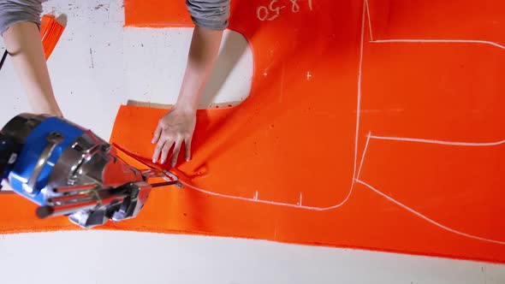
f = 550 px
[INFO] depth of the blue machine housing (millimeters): 962
